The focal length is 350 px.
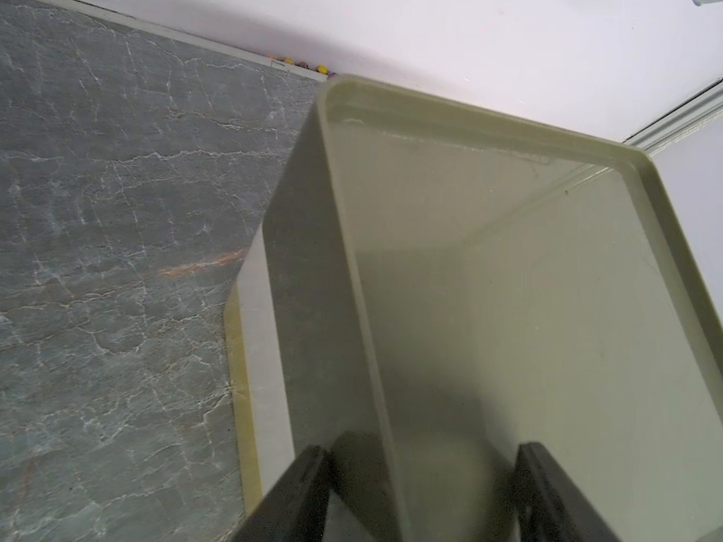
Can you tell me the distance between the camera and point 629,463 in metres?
0.117

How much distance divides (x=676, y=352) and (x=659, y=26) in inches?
18.58

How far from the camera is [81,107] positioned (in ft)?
0.902

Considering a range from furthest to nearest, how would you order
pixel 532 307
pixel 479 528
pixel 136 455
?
pixel 136 455 → pixel 532 307 → pixel 479 528

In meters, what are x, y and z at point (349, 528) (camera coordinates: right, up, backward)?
(-0.002, -0.055, -0.084)

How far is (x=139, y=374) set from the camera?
9.57 inches

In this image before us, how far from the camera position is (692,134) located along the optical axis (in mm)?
547

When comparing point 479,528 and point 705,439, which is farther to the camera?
point 705,439

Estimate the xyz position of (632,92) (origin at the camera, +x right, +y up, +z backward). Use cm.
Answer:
(43.7, 27.0, -50.5)

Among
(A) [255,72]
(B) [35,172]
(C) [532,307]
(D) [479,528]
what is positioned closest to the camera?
(D) [479,528]

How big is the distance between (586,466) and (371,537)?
0.262ft

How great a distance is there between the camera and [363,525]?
8.0 centimetres

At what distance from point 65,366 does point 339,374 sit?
21.4 cm

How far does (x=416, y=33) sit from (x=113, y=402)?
399mm

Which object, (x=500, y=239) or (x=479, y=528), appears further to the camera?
(x=500, y=239)

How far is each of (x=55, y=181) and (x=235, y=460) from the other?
7.97 inches

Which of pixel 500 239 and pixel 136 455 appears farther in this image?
pixel 136 455

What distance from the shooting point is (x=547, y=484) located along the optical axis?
0.237ft

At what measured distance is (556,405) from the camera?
11.3 cm

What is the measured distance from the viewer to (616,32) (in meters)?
0.397

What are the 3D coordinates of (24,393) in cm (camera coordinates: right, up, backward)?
(-17.8, -6.1, -22.1)

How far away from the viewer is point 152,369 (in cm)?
24.6

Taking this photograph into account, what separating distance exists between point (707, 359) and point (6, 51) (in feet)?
1.492
